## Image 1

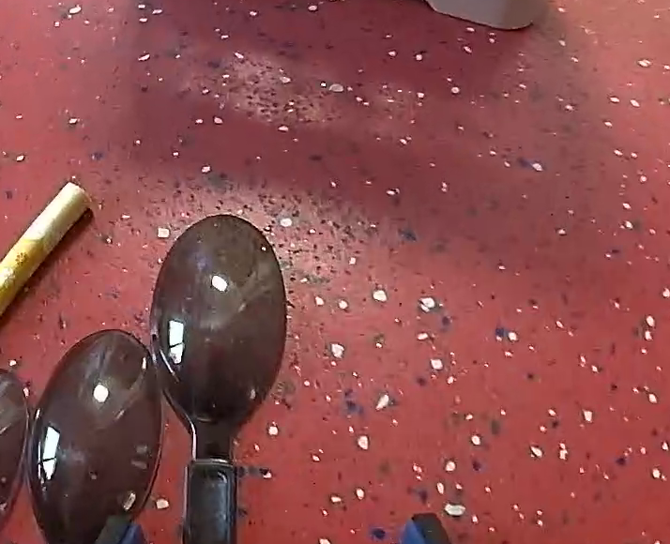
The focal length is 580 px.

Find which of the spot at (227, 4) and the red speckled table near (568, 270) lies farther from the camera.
spot at (227, 4)
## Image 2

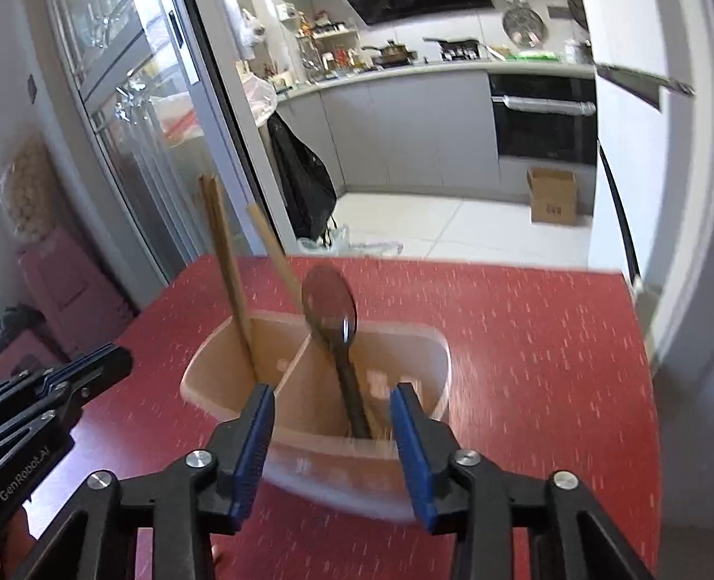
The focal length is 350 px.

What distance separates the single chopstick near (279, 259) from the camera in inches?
8.4
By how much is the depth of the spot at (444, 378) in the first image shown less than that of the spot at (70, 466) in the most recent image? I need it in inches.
5.8
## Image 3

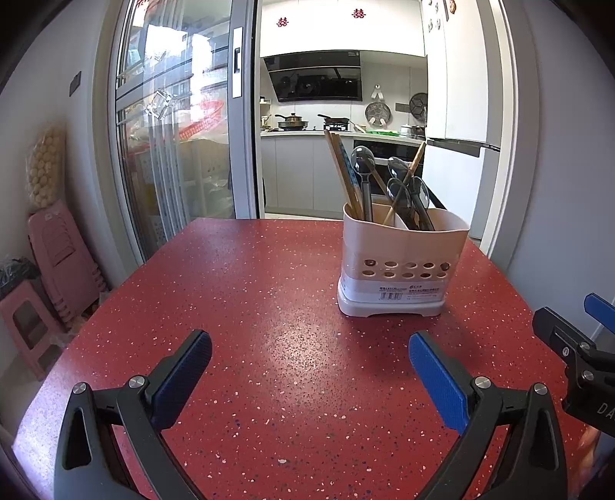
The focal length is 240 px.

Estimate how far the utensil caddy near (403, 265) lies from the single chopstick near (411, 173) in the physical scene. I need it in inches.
5.2
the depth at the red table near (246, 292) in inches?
13.7
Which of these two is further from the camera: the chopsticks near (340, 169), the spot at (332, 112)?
spot at (332, 112)
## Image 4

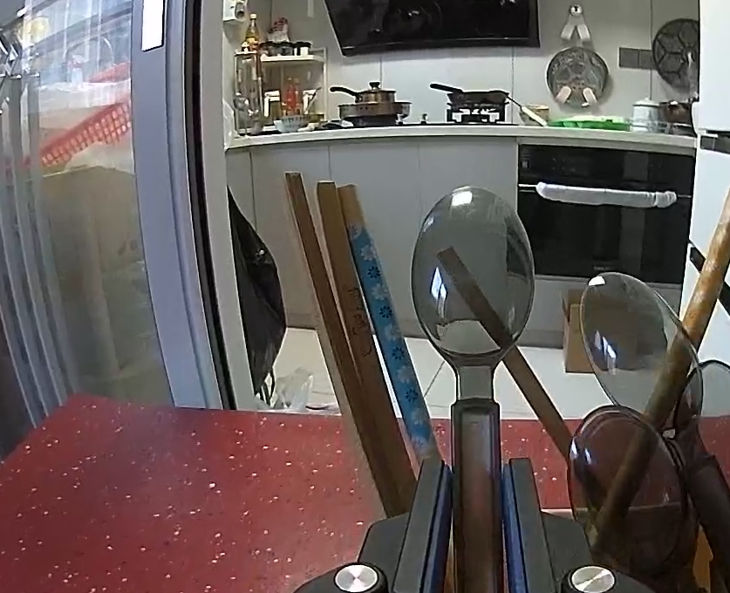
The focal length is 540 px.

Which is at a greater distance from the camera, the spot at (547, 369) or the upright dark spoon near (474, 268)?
spot at (547, 369)
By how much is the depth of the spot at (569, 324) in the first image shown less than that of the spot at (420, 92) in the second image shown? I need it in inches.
57.3
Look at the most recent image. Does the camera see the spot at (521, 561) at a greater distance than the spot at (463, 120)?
No.
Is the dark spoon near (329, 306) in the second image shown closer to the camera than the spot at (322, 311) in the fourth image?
No.
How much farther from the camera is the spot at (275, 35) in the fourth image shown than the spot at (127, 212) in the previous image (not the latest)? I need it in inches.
61.3
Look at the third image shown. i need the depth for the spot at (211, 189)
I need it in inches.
30.1
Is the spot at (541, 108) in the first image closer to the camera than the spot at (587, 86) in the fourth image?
Yes.
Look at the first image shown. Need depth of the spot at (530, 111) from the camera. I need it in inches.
6.8
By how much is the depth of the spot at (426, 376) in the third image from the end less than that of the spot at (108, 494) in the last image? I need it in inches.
6.9
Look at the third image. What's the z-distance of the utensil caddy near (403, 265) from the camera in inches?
10.2
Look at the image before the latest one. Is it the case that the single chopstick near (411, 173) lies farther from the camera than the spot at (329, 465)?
Yes.
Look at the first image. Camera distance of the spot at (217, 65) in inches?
6.6
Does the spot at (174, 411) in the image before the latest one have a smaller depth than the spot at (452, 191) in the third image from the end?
Yes.
